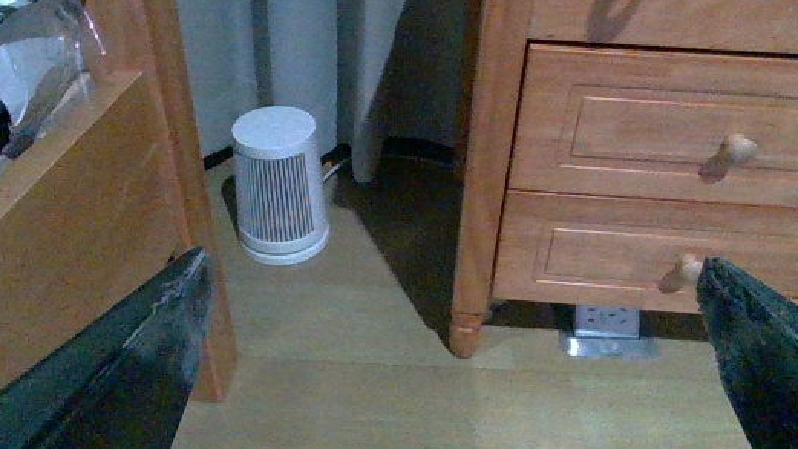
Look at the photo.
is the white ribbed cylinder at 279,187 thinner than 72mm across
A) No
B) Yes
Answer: A
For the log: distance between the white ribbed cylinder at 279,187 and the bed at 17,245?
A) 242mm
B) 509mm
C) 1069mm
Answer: B
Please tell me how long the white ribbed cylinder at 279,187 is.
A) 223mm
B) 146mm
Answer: A
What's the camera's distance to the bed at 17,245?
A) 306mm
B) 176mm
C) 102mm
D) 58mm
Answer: A
